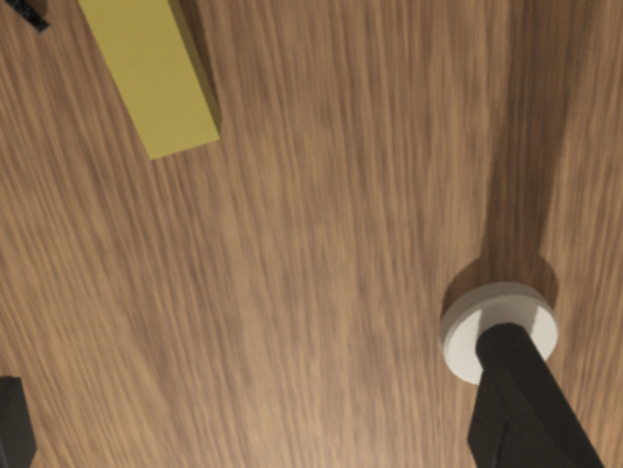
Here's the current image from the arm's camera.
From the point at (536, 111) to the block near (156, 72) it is 0.242m.
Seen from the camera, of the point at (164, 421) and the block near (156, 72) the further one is the point at (164, 421).
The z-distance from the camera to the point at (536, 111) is 0.414m.
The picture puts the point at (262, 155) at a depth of 0.413m.
